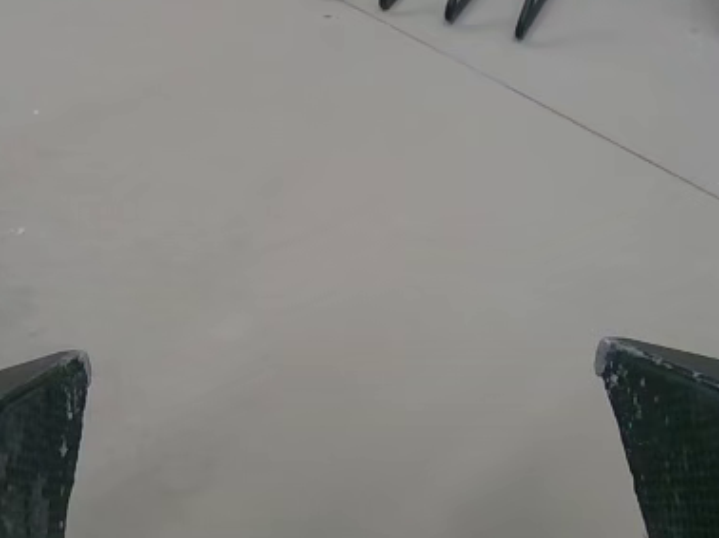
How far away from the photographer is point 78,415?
94 mm

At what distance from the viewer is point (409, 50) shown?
32.1cm

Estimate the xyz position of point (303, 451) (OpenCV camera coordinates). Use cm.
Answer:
(-1.3, 4.3, 17.3)

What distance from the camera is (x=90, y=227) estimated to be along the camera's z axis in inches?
9.03

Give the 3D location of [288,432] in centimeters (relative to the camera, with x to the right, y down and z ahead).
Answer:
(-1.7, 3.9, 17.8)

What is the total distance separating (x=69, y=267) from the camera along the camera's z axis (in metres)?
0.215

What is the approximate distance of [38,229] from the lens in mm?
226

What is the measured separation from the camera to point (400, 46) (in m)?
0.322

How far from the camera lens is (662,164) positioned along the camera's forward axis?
0.932 feet

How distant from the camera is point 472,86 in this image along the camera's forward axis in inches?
12.03

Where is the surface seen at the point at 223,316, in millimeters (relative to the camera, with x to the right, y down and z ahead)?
(-38, 13, 208)

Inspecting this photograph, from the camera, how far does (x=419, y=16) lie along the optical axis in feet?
1.116
